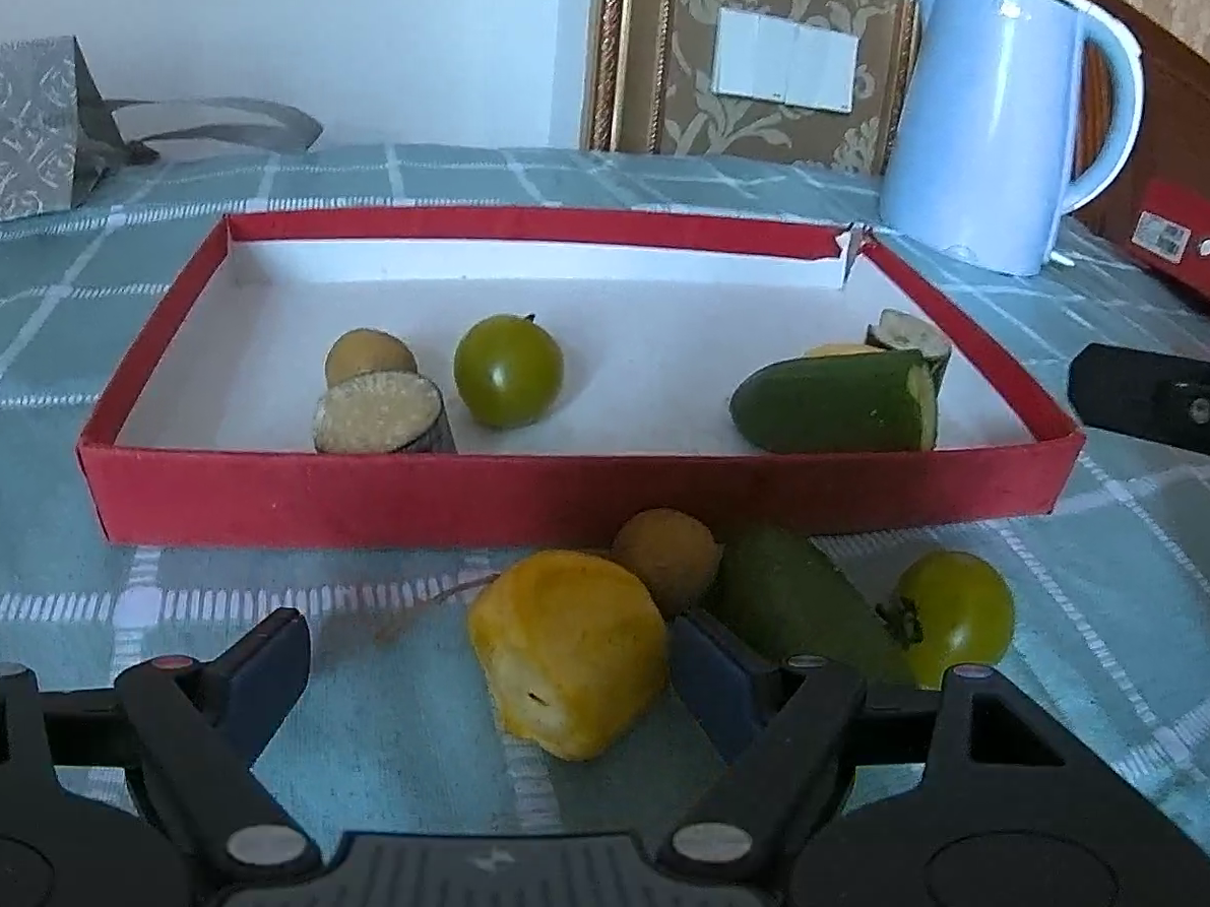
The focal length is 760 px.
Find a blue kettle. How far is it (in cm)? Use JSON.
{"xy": [998, 120], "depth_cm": 43.7}
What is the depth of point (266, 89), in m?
0.685
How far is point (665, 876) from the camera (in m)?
0.057
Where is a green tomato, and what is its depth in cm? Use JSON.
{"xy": [957, 612], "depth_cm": 15.3}
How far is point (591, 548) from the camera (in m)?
0.202
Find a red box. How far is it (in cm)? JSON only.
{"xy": [581, 491], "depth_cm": 18.9}
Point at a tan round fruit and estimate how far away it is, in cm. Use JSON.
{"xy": [664, 557], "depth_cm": 17.8}
